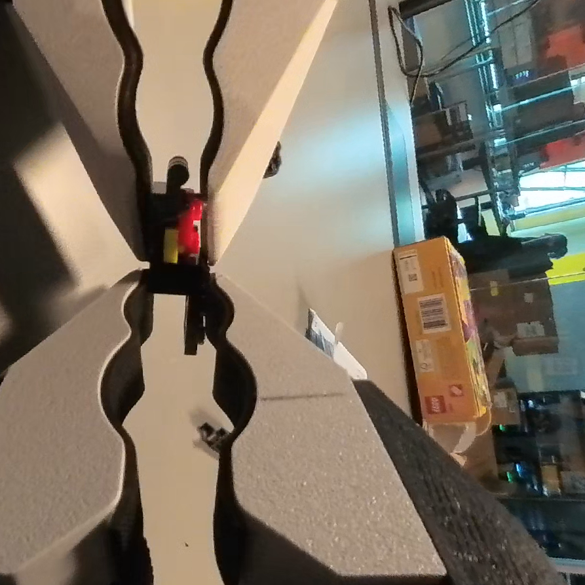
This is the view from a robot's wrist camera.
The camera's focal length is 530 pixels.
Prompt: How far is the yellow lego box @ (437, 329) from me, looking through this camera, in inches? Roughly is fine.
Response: I'd say 19 in.

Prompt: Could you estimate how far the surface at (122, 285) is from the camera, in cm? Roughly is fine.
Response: Close to 12 cm.

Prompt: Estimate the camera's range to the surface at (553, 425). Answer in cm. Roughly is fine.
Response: About 511 cm.

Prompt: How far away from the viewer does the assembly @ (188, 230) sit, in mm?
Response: The camera is 120 mm from the assembly @ (188, 230).

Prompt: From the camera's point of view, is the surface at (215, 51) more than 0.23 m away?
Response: No

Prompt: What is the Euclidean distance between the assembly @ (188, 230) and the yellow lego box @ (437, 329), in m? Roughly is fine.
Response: I'd say 0.40 m.

